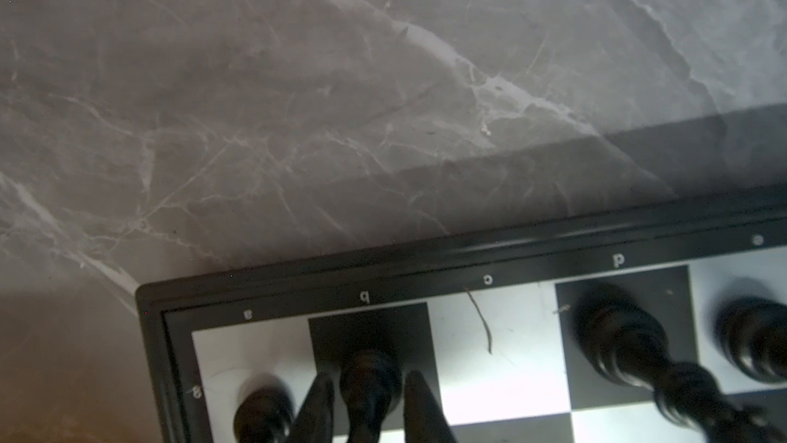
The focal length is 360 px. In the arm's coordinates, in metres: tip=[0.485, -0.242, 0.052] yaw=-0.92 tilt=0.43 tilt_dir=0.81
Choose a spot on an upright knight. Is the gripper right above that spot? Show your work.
Upright knight: pixel (367, 402)
Spot straight below the gripper: (367, 396)
Error right in the picture ≈ 0.001 m
Error up in the picture ≈ 0.001 m
Picture right, in the arm's axes = (cos(yaw), sin(yaw)) = (cos(-0.92), sin(-0.92)) = (0.606, -0.796)
Picture up, in the arm's axes = (-sin(yaw), cos(yaw)) = (0.796, 0.606)
Move = error right × picture right + error up × picture up = 0.001 × (0.606, -0.796) + 0.001 × (0.796, 0.606) = (0.001, 0.000) m
Target = tip + move = (0.485, -0.242) + (0.001, 0.000) = (0.486, -0.242) m
Distance to move = √(0.001² + 0.000²) = 0.001 m
Lined up (within 0.02 m)? 0.001 < 0.02, so yes
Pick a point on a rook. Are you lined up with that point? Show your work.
Rook: pixel (261, 412)
Spot straight below the gripper: (367, 396)
Error right in the picture ≈ -0.031 m
Error up in the picture ≈ -0.011 m
Picture right, in the arm's axes = (cos(yaw), sin(yaw)) = (cos(-0.92), sin(-0.92)) = (0.606, -0.796)
Picture up, in the arm's axes = (-sin(yaw), cos(yaw)) = (0.796, 0.606)
Move = error right × picture right + error up × picture up = -0.031 × (0.606, -0.796) + (-0.011) × (0.796, 0.606) = (-0.028, 0.018) m
Target = tip + move = (0.485, -0.242) + (-0.028, 0.018) = (0.457, -0.224) m
Distance to move = √((-0.028)² + 0.018²) = 0.033 m
Lined up (within 0.02 m)? 0.033 ≥ 0.02, so no
